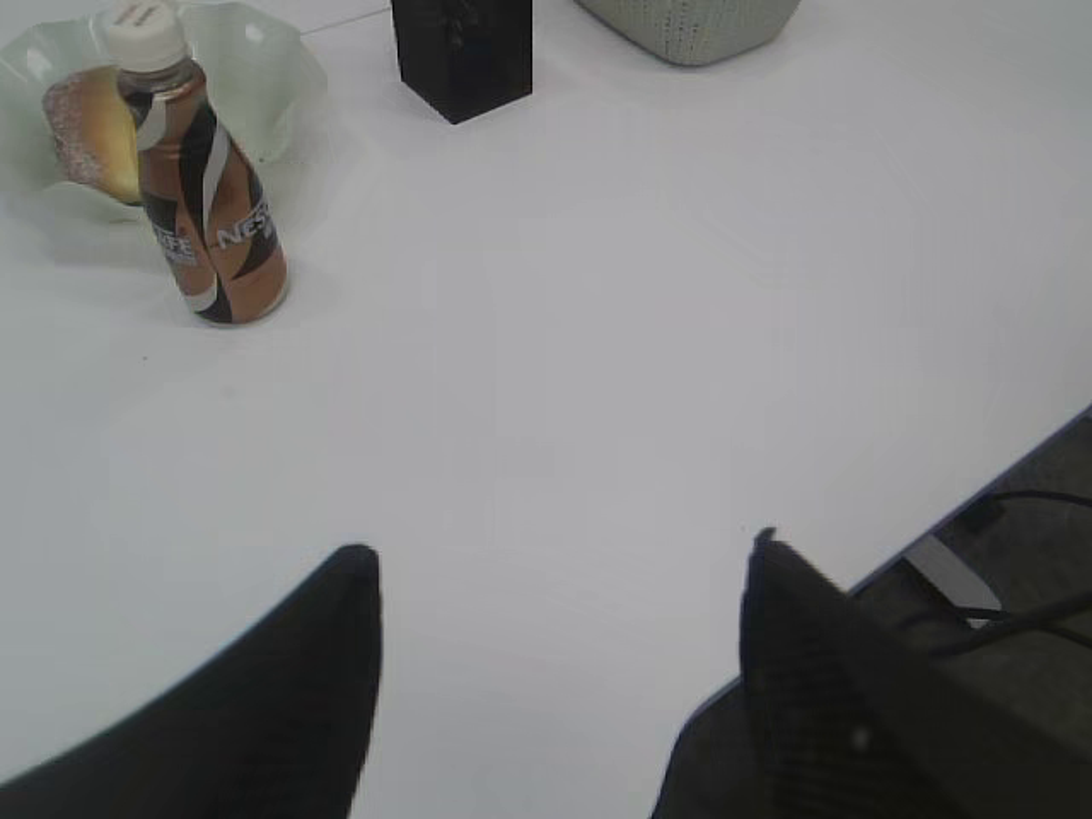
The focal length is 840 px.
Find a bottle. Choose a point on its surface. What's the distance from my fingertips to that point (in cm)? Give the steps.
Where the fingertips would meet: at (562, 602), depth ≈ 12.0 cm
Bottle: at (202, 197), depth ≈ 40.5 cm
Forward = object depth − fingertip depth = 40.5 − 12.0 = 28.5 cm
Right of the fingertips ≈ -16.7 cm
Down from the fingertips ≈ -12.0 cm
Distance = √(forward² + right² + down²) = √(28.5² + (-16.7)² + (-12.0)²) = 35.1 cm
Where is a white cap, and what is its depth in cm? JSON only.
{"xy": [145, 38], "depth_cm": 35.4}
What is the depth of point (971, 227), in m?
0.545
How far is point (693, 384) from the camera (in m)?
0.458
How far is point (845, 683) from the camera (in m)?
0.085
